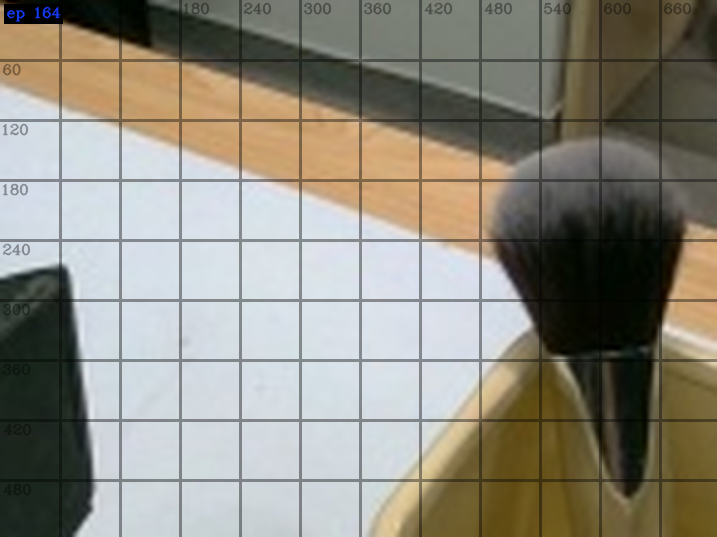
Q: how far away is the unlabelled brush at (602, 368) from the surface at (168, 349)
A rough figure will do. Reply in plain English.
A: Somewhere around 21 centimetres.
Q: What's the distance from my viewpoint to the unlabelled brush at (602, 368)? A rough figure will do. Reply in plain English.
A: Looks like 18 centimetres.
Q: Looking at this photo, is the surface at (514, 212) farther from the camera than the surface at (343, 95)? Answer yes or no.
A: no
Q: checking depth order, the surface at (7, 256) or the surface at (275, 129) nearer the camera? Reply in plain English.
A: The nearer one is the surface at (7, 256).
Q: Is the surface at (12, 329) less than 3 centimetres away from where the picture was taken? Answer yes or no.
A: no
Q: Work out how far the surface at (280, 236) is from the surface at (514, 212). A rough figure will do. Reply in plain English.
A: Around 24 centimetres.
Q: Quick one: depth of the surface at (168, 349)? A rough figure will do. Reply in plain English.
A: Around 37 centimetres.
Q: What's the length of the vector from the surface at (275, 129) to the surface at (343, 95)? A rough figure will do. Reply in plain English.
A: It comes to 122 centimetres.
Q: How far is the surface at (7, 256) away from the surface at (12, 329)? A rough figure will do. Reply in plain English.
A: Roughly 35 centimetres in a straight line.
